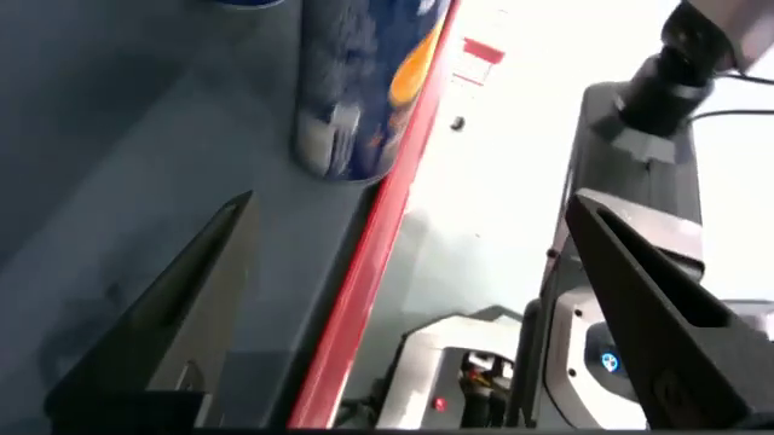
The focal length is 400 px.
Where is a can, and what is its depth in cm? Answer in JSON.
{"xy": [369, 38], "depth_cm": 15.7}
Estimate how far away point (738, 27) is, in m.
0.369
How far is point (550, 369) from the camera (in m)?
0.368
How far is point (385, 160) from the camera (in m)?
0.229
